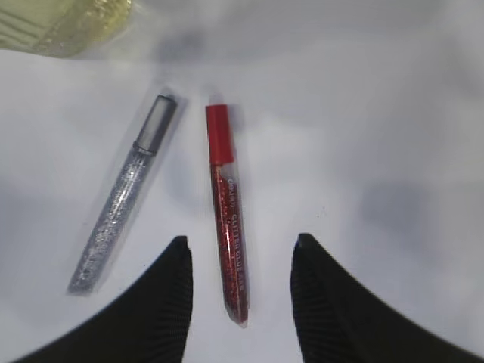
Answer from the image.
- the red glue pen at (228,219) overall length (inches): 5
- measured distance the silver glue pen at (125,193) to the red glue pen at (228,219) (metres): 0.06
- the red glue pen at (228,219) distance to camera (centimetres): 20
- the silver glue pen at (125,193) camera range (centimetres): 21
